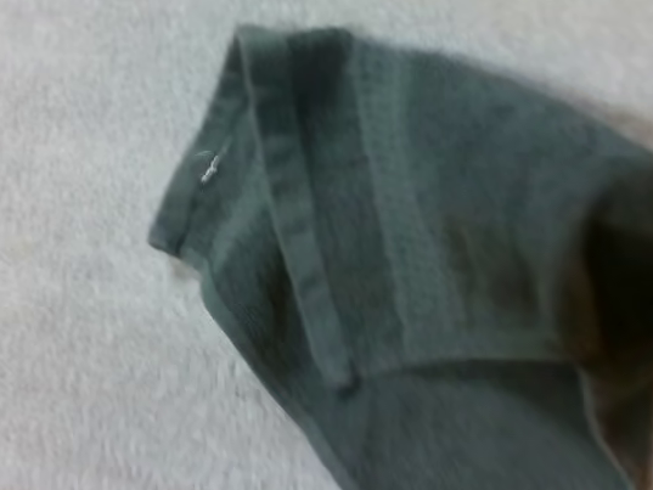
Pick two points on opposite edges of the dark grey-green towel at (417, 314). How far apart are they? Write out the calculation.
True size ≈ 23.8 cm
Endpoints: (155, 219), (635, 393)
Size in pixels = √((635 − 155)² + (393 − 219)²) = 511 px
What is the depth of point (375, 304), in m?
0.304
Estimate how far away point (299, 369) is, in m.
0.341
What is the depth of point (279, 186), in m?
0.333
